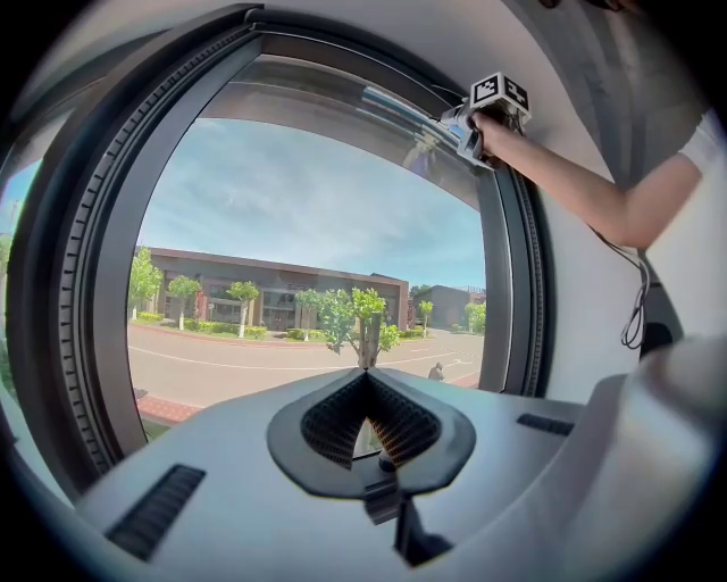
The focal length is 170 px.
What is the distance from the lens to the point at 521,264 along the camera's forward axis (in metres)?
0.394

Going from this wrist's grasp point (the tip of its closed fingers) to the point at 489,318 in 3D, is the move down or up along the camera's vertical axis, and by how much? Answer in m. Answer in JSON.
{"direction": "down", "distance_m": 0.060}

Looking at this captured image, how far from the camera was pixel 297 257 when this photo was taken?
0.356m

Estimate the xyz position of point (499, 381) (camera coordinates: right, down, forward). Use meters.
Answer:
(0.441, 0.315, 0.432)

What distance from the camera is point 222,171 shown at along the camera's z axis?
281 millimetres

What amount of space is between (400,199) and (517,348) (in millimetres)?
549

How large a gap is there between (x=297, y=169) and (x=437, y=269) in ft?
1.456

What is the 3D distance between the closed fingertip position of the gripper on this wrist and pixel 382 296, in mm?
308

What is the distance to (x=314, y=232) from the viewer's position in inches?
14.40

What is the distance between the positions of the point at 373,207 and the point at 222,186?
1.181 feet

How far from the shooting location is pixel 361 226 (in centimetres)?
39.8

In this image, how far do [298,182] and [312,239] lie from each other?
14.0cm

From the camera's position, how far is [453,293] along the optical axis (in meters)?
0.474

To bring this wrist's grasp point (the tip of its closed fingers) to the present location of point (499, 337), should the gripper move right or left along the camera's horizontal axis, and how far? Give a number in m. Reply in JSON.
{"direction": "right", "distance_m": 0.426}

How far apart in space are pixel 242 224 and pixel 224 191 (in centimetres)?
9.3

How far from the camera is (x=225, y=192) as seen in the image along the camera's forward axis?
0.955 feet

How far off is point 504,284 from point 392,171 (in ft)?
1.590

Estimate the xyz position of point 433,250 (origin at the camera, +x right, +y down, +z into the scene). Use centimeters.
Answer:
(19.4, -9.7, 45.6)

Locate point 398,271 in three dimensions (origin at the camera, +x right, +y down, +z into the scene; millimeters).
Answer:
(86, -35, 425)

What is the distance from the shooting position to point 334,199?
0.378 m

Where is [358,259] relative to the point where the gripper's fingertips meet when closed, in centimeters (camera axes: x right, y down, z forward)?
(-2.1, -11.3, 28.4)

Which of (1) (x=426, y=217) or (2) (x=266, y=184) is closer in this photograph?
(2) (x=266, y=184)

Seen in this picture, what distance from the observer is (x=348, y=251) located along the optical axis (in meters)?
0.388
